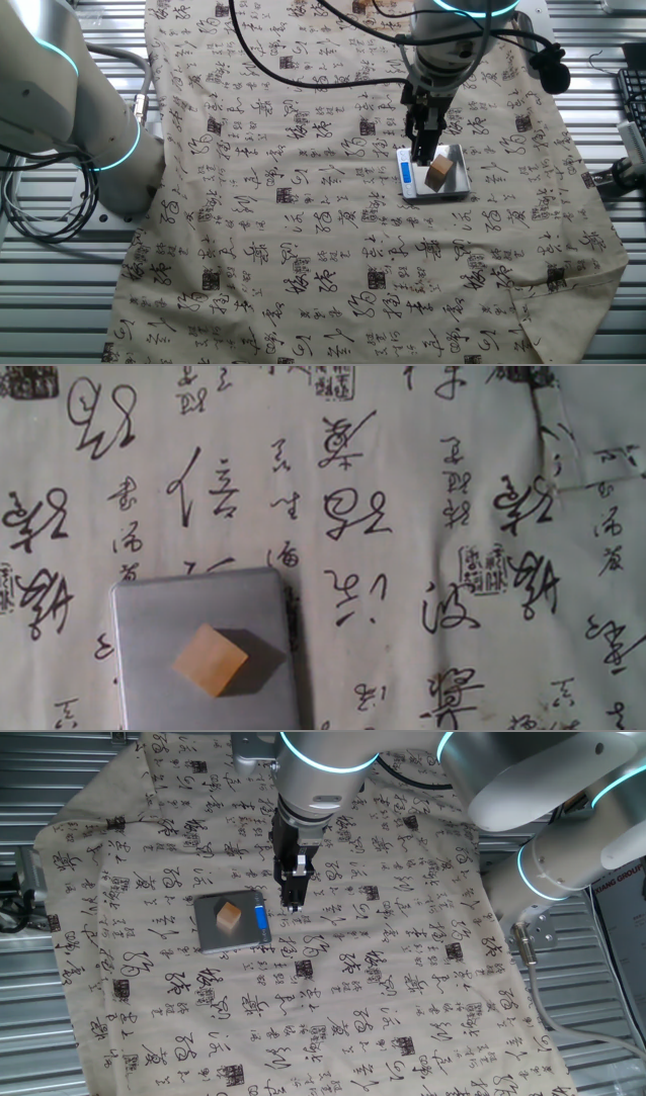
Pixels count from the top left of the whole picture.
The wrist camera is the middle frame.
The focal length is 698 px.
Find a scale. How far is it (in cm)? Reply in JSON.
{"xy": [147, 637], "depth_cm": 41.4}
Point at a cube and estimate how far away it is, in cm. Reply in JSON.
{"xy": [212, 661], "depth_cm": 38.2}
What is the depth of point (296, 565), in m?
0.432
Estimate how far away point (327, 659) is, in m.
0.428
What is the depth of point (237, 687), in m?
0.414
